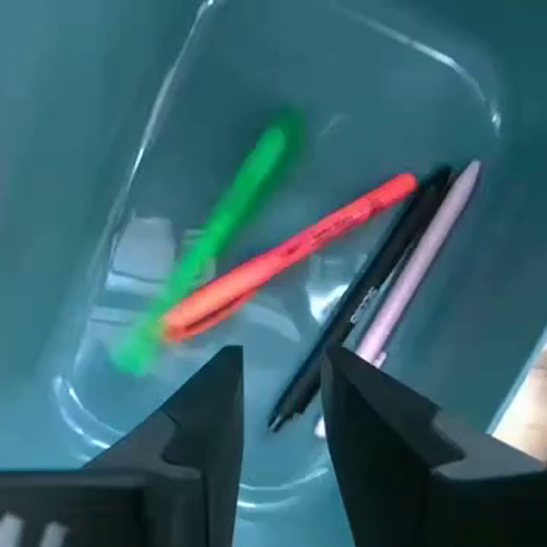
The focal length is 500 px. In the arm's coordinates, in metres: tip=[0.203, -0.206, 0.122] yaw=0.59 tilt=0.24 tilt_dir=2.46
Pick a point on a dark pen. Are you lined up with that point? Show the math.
Dark pen: at (364, 285)
Where the gripper would land: (282, 281)
Gap right in the image ≈ 0.038 m
Gap up in the image ≈ 0.000 m
Image right, in the arm's axes = (cos(yaw), sin(yaw)) = (cos(0.59), sin(0.59)) = (0.831, 0.556)
Image up, in the arm's axes = (-sin(yaw), cos(yaw)) = (-0.556, 0.831)
Move = gap right · image right + gap up · image up = 0.038 · (0.831, 0.556) + 0.000 · (-0.556, 0.831) = (0.032, 0.021) m
Goal = tip + move = (0.203, -0.206) + (0.032, 0.021) = (0.235, -0.185) m
Distance to move = √(0.032² + 0.021²) = 0.038 m
Lined up (within 0.02 m)? 0.038 ≥ 0.02, so no
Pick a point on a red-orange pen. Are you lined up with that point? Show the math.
Red-orange pen: at (295, 254)
Where the gripper would land: (282, 281)
Gap right in the image ≈ 0.005 m
Gap up in the image ≈ 0.015 m
Image right, in the arm's axes = (cos(yaw), sin(yaw)) = (cos(0.59), sin(0.59)) = (0.831, 0.556)
Image up, in the arm's axes = (-sin(yaw), cos(yaw)) = (-0.556, 0.831)
Move = gap right · image right + gap up · image up = 0.005 · (0.831, 0.556) + 0.015 · (-0.556, 0.831) = (-0.004, 0.015) m
Goal = tip + move = (0.203, -0.206) + (-0.004, 0.015) = (0.199, -0.191) m
Distance to move = √((-0.004)² + 0.015²) = 0.016 m
Lined up (within 0.02 m)? 0.016 < 0.02, so yes
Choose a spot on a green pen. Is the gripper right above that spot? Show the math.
Green pen: at (217, 247)
Where the gripper would land: (282, 281)
Gap right in the image ≈ -0.031 m
Gap up in the image ≈ 0.017 m
Image right, in the arm's axes = (cos(yaw), sin(yaw)) = (cos(0.59), sin(0.59)) = (0.831, 0.556)
Image up, in the arm's axes = (-sin(yaw), cos(yaw)) = (-0.556, 0.831)
Move = gap right · image right + gap up · image up = -0.031 · (0.831, 0.556) + 0.017 · (-0.556, 0.831) = (-0.035, -0.003) m
Goal = tip + move = (0.203, -0.206) + (-0.035, -0.003) = (0.168, -0.209) m
Distance to move = √((-0.035)² + (-0.003)²) = 0.035 m
Lined up (within 0.02 m)? 0.035 ≥ 0.02, so no
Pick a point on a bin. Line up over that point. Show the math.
Bin: at (14, 233)
Where the gripper would land: (282, 281)
Gap right in the image ≈ -0.093 m
Gap up in the image ≈ 0.026 m
Image right, in the arm's axes = (cos(yaw), sin(yaw)) = (cos(0.59), sin(0.59)) = (0.831, 0.556)
Image up, in the arm's axes = (-sin(yaw), cos(yaw)) = (-0.556, 0.831)
Move = gap right · image right + gap up · image up = -0.093 · (0.831, 0.556) + 0.026 · (-0.556, 0.831) = (-0.092, -0.030) m
Goal = tip + move = (0.203, -0.206) + (-0.092, -0.030) = (0.111, -0.236) m
Distance to move = √((-0.092)² + (-0.030)²) = 0.097 m
Lined up before moving (within 0.02 m)? 0.097 ≥ 0.02, so no
